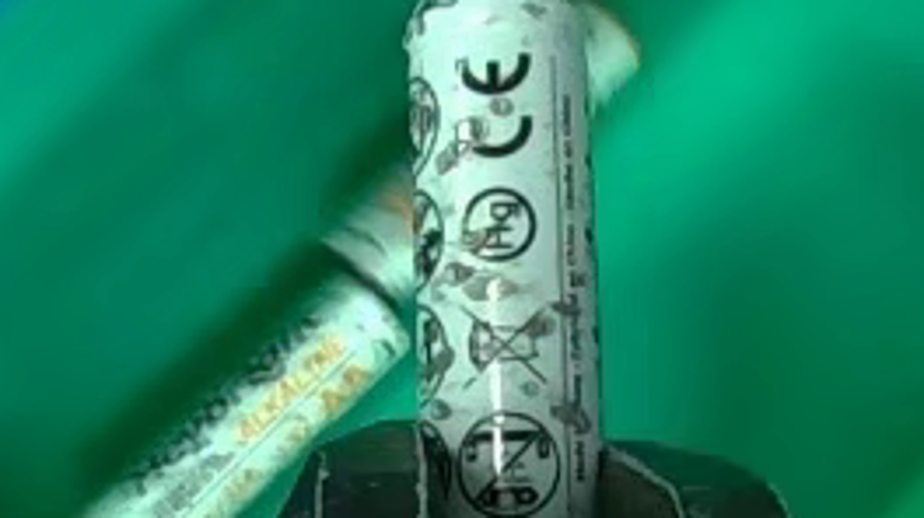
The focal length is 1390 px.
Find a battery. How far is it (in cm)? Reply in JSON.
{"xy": [495, 54], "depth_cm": 11.1}
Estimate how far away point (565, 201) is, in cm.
11.1
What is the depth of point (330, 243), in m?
0.185
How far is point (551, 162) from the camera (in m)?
0.111
